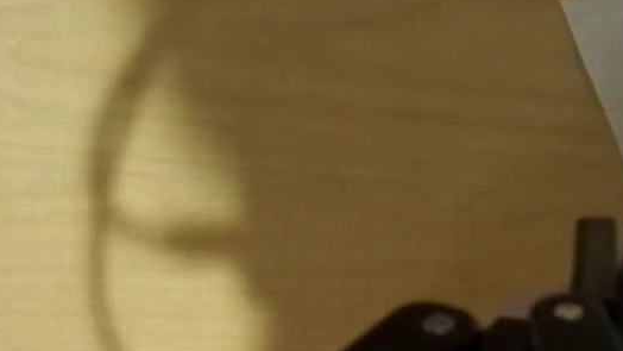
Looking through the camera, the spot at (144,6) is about 35.0 centimeters away.
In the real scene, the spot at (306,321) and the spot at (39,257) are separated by 12.0 centimeters, point to point.
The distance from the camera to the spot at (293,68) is 32.8 centimeters.
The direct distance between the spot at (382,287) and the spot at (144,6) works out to 14.0 centimeters.
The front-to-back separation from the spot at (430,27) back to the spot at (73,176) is 6.9 centimeters.
